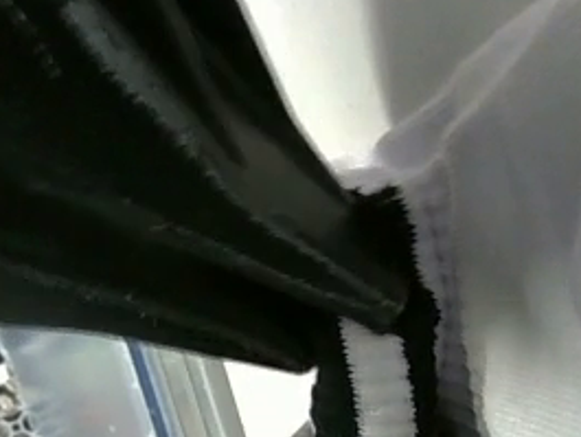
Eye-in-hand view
Give me the range from the camera to pixel column 332, row 14. Use a full sentence.
Answer: Along the camera's viewing axis, pixel column 332, row 14 is 0.149 m out.
I want to know how far pixel column 226, row 315 is from the camera. Use a full sentence.
Answer: The camera sees pixel column 226, row 315 at a depth of 0.105 m.
Estimate the camera's range to pixel column 301, row 102. Use a full sentence.
Answer: From the viewpoint of this photo, pixel column 301, row 102 is 0.166 m away.
distance pixel column 362, row 328 and pixel column 66, row 308
Use a full sentence.
Answer: The straight-line distance between pixel column 362, row 328 and pixel column 66, row 308 is 0.043 m.
Give me the depth of pixel column 36, row 293. Use a full sentence.
Answer: Relative to the camera, pixel column 36, row 293 sits at a depth of 0.090 m.
What's the distance to pixel column 66, row 308 from the camera position? Use a full sentence.
Answer: The image puts pixel column 66, row 308 at a depth of 0.093 m.
